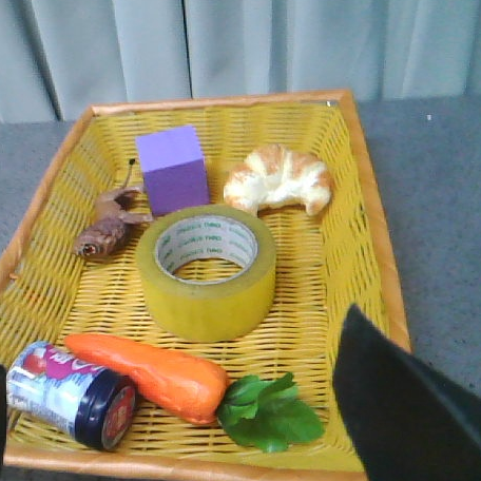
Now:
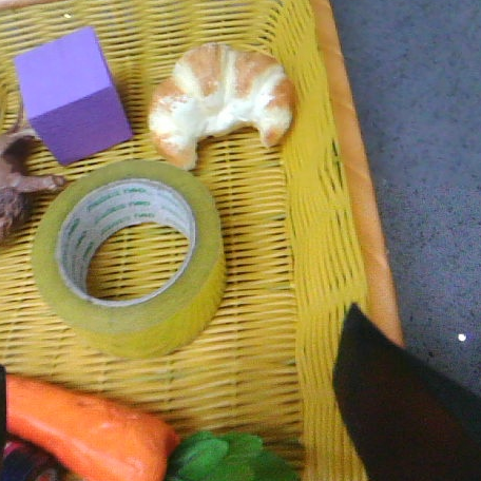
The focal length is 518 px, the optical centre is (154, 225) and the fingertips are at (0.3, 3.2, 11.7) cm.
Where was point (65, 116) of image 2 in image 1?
[167, 175]
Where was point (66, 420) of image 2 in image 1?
[150, 356]
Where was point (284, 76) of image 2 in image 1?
[326, 169]
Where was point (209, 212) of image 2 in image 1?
[267, 238]
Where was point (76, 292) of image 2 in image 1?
[167, 274]
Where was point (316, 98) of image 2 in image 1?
[349, 181]
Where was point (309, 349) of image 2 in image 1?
[336, 344]
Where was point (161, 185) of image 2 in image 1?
[234, 221]
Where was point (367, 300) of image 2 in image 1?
[381, 294]
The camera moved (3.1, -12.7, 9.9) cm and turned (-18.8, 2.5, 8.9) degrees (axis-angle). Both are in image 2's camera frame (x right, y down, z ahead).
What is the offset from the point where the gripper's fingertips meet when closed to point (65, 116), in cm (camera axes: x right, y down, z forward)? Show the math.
Match in image 1: (167, 175)
Lens distortion: small
Corrected for the turn = (167, 175) rotated by (18.8, -2.5, -8.9) degrees = (122, -8)
Shift in y = -8 - 116 = -124 px
Pixels from centre = -8 - 225 = -233 px
Depth = (focal length * move down - pixels from centre * move ahead) / shift = (518 * (-12.7) - (-233) * 9.9) / (-124) = (-6578.6 - (-2306.7)) / (-124) = -4271.9 / (-124) = 34.5 cm
Right of the camera = (x - centre x) * depth / focal length = (65 - 154) * 34.5 / 518 = -5.9 cm
Down from the camera = (y - centre y) * depth / focal length = (116 - 225) * 34.5 / 518 = -7.3 cm
Offset = (right, down, depth) - fingertips = (-5.9, -7.3, 34.5) - (0.3, 3.2, 11.7) = (-6.2, -10.5, 22.8) cm
Is that point where the fingertips would close? no
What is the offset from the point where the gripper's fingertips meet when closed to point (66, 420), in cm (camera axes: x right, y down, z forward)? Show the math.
Match in image 1: (150, 356)
Lens distortion: small
Corrected for the turn = (150, 356) rotated by (18.8, -2.5, -8.9) degrees = (134, 185)
Shift in y = 185 - 420 = -235 px
Pixels from centre = 185 - 225 = -40 px
Depth = (focal length * move down - pixels from centre * move ahead) / shift = (518 * (-12.7) - (-40) * 9.9) / (-235) = (-6578.6 - (-396)) / (-235) = -6182.6 / (-235) = 26.3 cm
Right of the camera = (x - centre x) * depth / focal length = (66 - 154) * 26.3 / 518 = -4.5 cm
Down from the camera = (y - centre y) * depth / focal length = (420 - 225) * 26.3 / 518 = 9.9 cm
Offset = (right, down, depth) - fingertips = (-4.5, 9.9, 26.3) - (0.3, 3.2, 11.7) = (-4.8, 6.7, 14.6) cm
Is that point where the fingertips would close? no
